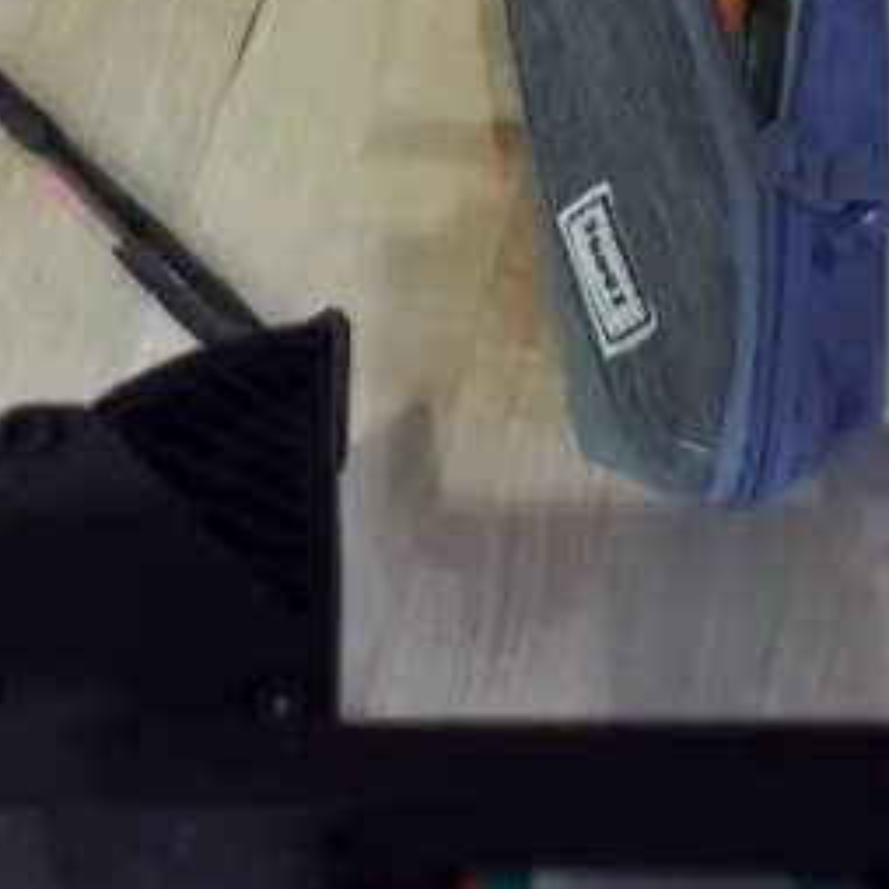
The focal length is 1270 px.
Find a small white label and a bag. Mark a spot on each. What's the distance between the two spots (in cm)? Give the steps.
Small white label: pixel (624, 320), depth: about 29.1 cm
Bag: pixel (708, 141), depth: about 25.3 cm
Offset across the image: about 3.8 cm
Depth offset = 29.1 - 25.3 = 3.8 cm
Distance = sqrt(offset across the image^2 + depth offset^2) = sqrt(3.8^2 + 3.8^2) = 5.4 cm
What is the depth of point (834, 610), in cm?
30.7
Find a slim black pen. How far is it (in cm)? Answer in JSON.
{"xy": [159, 257], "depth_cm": 35.7}
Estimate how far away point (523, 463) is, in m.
0.330
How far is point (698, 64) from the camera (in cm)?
25.3
